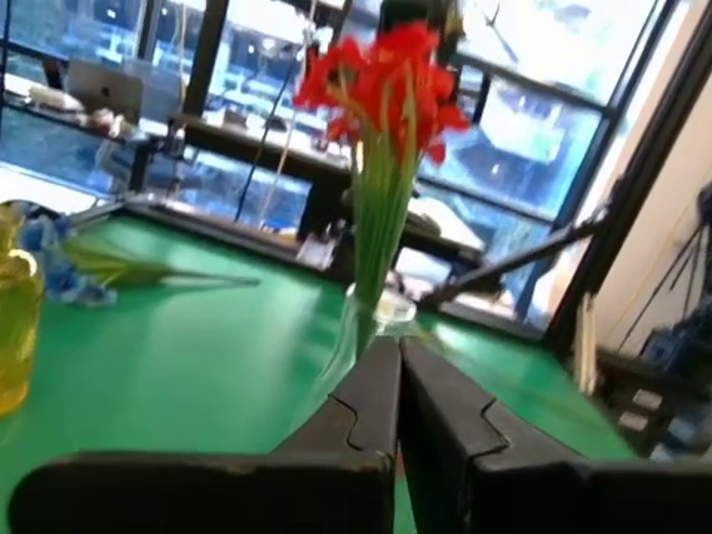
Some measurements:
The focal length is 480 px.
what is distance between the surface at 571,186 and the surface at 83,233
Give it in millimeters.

3144 millimeters.

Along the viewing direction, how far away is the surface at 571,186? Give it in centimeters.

318.8 centimeters.

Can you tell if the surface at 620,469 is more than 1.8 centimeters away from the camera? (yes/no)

Yes.

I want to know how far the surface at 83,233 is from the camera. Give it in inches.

25.6 inches.

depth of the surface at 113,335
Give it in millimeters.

445 millimeters.

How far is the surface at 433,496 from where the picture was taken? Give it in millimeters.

71 millimeters.

